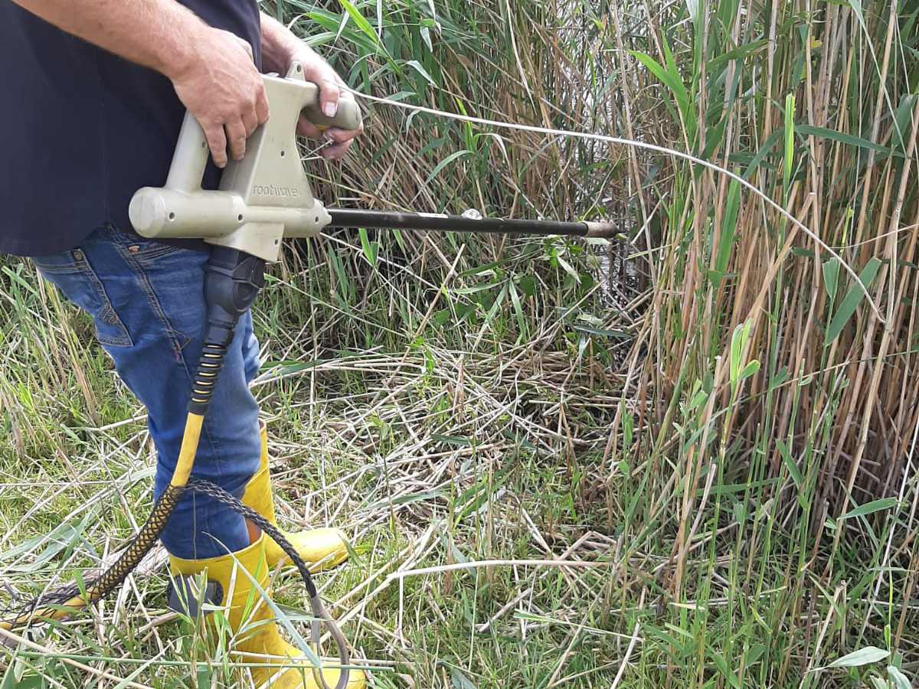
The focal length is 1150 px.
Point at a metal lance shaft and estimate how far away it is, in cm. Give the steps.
Position in the image: (466, 222)
Edge pixels: (331, 217), (617, 230)
Span in pixels = sqrt((617 - 331)**2 + (230 - 217)**2) = 286 px
True span ~ 49.2 cm
Distance from the camera = focal length * true span / span in pixels = 1150 * 49.2 / 286 = 197.8 cm
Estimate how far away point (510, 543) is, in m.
2.13
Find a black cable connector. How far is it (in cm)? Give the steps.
Position in the image: (224, 314)
Edge pixels: (196, 413), (240, 252)
Span in pixels = sqrt((240 - 196)**2 + (413 - 252)**2) = 167 px
True span ~ 23.4 cm
Distance from the camera = focal length * true span / span in pixels = 1150 * 23.4 / 167 = 161.1 cm
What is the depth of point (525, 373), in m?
2.65
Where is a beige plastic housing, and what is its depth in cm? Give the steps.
Position in the image: (244, 182)
Edge pixels: (148, 237), (357, 105)
Span in pixels = sqrt((357 - 148)**2 + (237 - 105)**2) = 247 px
True span ~ 34.4 cm
Distance from the camera = focal length * true span / span in pixels = 1150 * 34.4 / 247 = 160.2 cm
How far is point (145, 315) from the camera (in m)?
1.60
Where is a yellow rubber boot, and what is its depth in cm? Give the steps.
Position in the image: (305, 541)
Edge pixels: (252, 477), (327, 566)
Span in pixels = sqrt((327 - 252)**2 + (566 - 477)**2) = 116 px
True span ~ 22.4 cm
Distance from the camera = focal length * true span / span in pixels = 1150 * 22.4 / 116 = 222.1 cm
